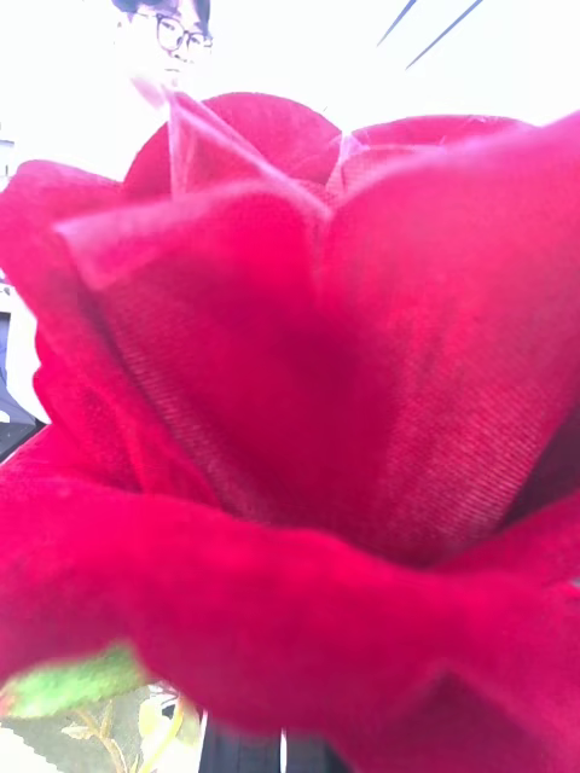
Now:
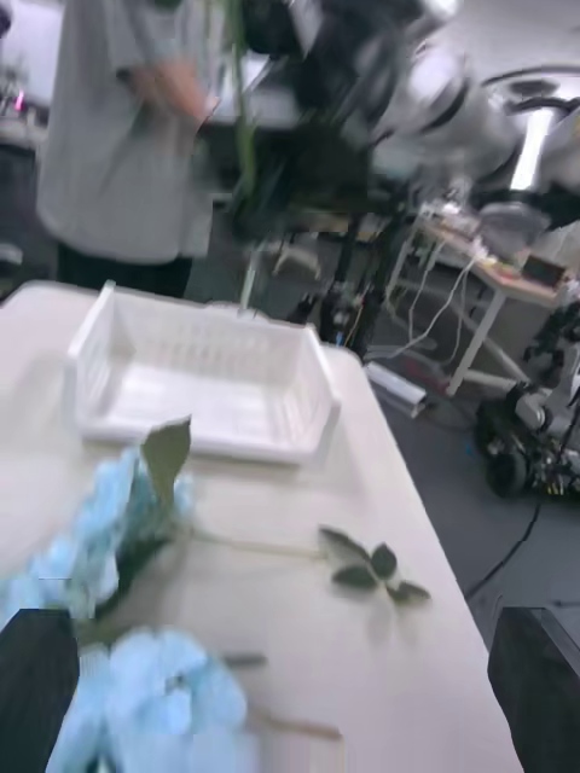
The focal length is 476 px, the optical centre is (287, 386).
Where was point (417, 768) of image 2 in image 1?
out of view
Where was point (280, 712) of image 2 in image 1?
out of view
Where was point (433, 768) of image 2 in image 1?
out of view
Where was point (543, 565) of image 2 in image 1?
out of view
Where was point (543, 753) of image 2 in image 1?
on the gripper
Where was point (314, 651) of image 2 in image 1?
out of view
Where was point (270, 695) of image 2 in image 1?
out of view
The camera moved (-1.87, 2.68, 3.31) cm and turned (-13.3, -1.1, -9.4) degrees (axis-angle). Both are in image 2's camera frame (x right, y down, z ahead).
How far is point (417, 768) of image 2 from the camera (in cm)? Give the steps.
Same point in image 1: out of view, so can't triangulate
Depth by eye ≈ 40.2 cm
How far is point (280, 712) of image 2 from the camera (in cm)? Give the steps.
Same point in image 1: out of view, so can't triangulate
Depth by eye ≈ 41.0 cm
